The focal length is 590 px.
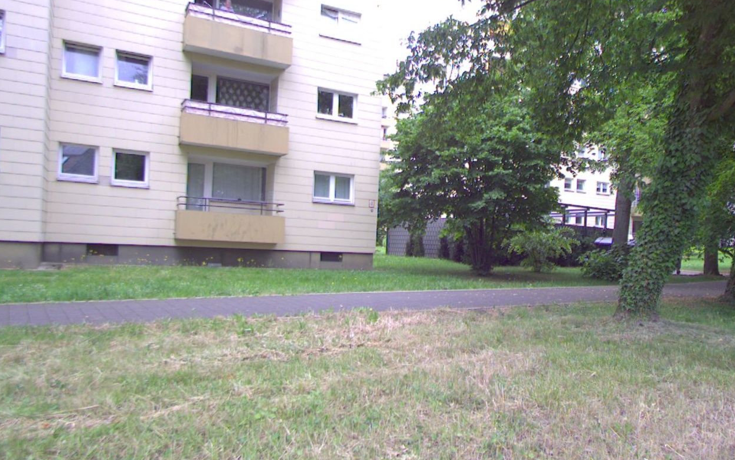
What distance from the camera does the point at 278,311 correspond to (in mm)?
8949

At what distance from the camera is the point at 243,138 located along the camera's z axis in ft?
57.6

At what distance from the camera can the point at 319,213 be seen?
63.2 ft

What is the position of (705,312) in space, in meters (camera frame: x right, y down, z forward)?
(6.00, 1.41, 9.95)

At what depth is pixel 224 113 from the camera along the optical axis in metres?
17.4

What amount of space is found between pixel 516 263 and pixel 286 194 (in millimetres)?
10908

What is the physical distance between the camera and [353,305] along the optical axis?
9.69 m

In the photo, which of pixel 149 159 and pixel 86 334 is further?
pixel 149 159

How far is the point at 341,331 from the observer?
288 inches

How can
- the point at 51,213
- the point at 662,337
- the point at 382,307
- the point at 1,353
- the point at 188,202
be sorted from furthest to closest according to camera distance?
the point at 188,202 → the point at 51,213 → the point at 382,307 → the point at 662,337 → the point at 1,353

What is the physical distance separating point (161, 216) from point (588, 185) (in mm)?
36461

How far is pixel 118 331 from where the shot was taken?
6.74 m

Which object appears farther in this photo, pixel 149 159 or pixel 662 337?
pixel 149 159

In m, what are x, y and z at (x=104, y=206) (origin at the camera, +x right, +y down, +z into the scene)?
(-7.20, -0.61, 16.74)

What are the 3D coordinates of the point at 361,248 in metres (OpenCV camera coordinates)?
(-0.18, 0.60, 19.90)

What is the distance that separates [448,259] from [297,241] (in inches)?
303

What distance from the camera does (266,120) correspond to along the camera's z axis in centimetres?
1788

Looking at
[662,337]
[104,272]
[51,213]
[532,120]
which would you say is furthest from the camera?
[51,213]

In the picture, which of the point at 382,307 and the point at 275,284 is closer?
the point at 382,307

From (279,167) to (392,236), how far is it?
1256 centimetres

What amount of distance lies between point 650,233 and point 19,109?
46.4 ft

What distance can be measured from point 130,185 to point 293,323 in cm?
1124

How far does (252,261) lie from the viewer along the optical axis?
60.4ft
